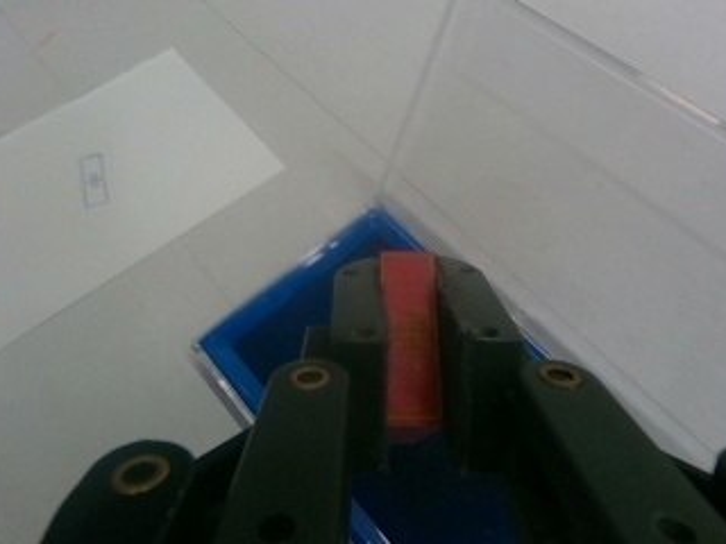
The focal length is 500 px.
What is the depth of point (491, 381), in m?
0.08
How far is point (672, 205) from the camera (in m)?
0.21
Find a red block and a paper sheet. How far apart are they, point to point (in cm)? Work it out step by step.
Red block: pixel (409, 273), depth ≈ 10.5 cm
Paper sheet: pixel (30, 221), depth ≈ 21.0 cm
Difference in the image plane ≈ 15.3 cm
Depth difference = 21.0 - 10.5 = 10.5 cm
Total distance = sqrt(difference in the image plane^2 + depth difference^2) = sqrt(15.3^2 + 10.5^2) = 18.6 cm
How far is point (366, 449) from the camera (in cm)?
8.0
